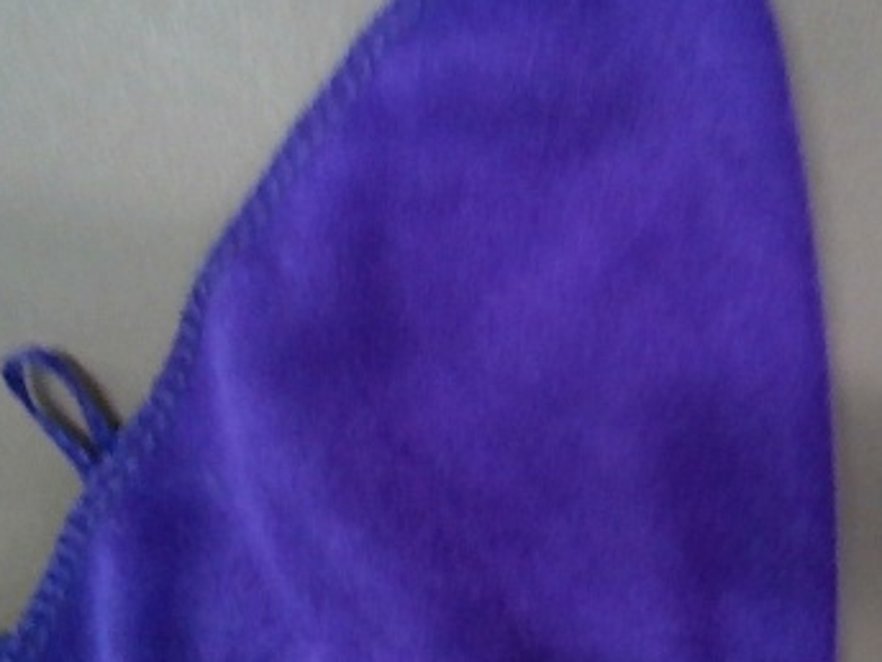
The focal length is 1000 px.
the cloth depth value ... 16.1 cm
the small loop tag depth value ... 17.1 cm
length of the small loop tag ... 2.2 cm
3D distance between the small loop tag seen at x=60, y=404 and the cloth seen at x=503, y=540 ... 8.2 cm
